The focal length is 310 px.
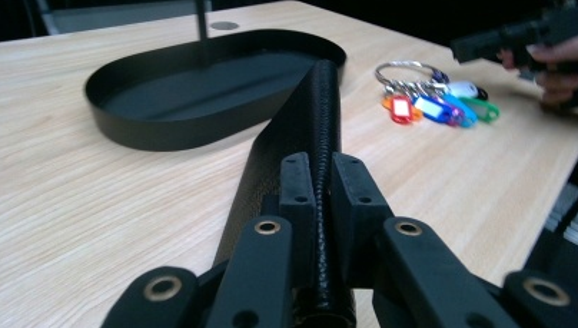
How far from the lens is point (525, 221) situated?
0.23 m

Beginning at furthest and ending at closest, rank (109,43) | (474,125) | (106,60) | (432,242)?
(109,43)
(106,60)
(474,125)
(432,242)

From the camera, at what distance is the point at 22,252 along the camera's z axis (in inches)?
7.21

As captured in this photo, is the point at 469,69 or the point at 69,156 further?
the point at 469,69

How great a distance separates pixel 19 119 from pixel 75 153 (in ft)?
0.28

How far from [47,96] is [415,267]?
0.39 metres

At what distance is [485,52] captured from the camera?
32.4 cm

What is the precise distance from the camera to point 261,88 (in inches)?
14.44

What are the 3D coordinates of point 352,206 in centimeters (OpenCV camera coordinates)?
(1.6, 1.1, 7.7)

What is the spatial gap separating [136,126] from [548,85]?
1.365 feet

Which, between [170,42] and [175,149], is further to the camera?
[170,42]

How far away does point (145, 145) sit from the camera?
25.8 cm

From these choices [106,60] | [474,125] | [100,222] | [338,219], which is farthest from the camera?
[106,60]

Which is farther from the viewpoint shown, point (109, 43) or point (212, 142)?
point (109, 43)

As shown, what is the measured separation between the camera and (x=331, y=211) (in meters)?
0.10

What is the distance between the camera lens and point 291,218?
7.9 centimetres

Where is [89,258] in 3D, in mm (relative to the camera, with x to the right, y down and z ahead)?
(-119, 56, 183)

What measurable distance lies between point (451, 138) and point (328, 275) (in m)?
0.28

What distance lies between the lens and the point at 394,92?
1.230ft

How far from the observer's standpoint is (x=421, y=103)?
1.127 ft

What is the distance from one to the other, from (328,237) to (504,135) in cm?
31.4

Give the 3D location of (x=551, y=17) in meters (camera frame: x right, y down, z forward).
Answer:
(0.251, -0.140, 0.294)

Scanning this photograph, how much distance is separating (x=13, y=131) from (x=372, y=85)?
1.231ft
